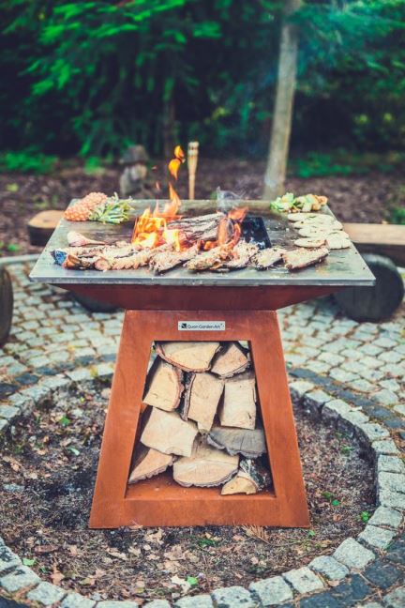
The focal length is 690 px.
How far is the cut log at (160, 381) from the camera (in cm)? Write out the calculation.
Endpoints: (171, 364), (158, 408)
Physical size ~ 22.8 cm
Size in pixels = sqrt((171 - 158)**2 + (408 - 364)**2) = 46 px
Distance from the camera = focal length * physical size / size in pixels = 690 * 22.8 / 46 = 342.0 cm
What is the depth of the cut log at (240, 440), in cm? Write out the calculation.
Endpoints: (207, 441), (265, 443)
Physical size ~ 29.7 cm
Size in pixels = sqrt((265 - 207)**2 + (443 - 441)**2) = 58 px
Distance from the camera = focal length * physical size / size in pixels = 690 * 29.7 / 58 = 353.3 cm
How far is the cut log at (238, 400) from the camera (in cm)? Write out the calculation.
Endpoints: (247, 372), (242, 429)
Physical size ~ 28.5 cm
Size in pixels = sqrt((247 - 242)**2 + (429 - 372)**2) = 57 px
Distance from the camera = focal length * physical size / size in pixels = 690 * 28.5 / 57 = 345.0 cm
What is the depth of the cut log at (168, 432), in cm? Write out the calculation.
Endpoints: (144, 424), (194, 439)
Physical size ~ 26.3 cm
Size in pixels = sqrt((194 - 144)**2 + (439 - 424)**2) = 52 px
Distance from the camera = focal length * physical size / size in pixels = 690 * 26.3 / 52 = 349.0 cm
